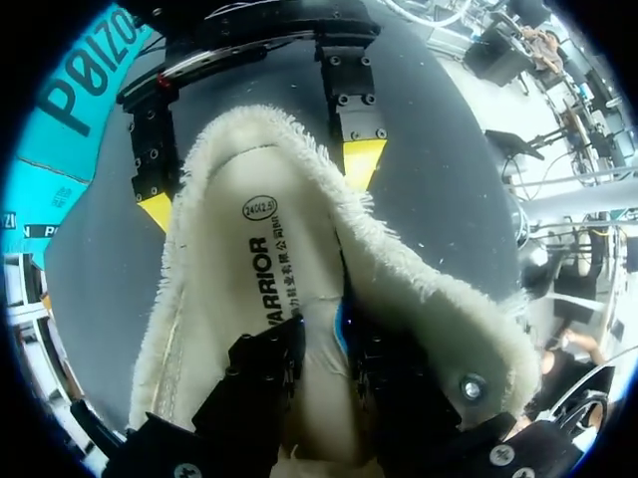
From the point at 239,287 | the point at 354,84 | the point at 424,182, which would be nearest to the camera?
the point at 354,84

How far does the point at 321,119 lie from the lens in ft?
0.392

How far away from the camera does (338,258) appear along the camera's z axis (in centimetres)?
10.0

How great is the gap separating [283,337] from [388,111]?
0.155 meters

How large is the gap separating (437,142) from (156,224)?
21.0 cm

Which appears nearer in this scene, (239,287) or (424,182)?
(239,287)

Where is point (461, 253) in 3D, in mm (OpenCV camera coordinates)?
(94, 5, 124)

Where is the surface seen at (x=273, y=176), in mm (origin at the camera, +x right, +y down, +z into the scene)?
(-27, -36, 103)

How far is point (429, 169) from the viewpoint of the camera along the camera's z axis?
124mm

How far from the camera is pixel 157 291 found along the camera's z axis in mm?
109

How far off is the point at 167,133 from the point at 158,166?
1.7 cm

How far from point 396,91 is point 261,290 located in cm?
17.0

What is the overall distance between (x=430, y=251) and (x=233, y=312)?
0.120 m

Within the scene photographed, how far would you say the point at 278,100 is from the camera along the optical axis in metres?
0.118

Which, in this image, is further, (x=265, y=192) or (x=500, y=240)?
(x=500, y=240)

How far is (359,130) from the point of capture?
0.077m

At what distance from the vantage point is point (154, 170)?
66 millimetres

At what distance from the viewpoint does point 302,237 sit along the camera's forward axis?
102mm

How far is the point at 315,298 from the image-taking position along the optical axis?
0.100 meters

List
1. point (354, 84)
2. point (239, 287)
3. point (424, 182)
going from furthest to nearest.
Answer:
point (424, 182) > point (239, 287) > point (354, 84)

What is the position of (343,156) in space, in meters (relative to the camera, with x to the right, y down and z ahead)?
(0.007, -0.037, 0.082)

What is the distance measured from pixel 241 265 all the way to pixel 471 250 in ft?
0.487

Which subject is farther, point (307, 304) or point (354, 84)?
point (307, 304)
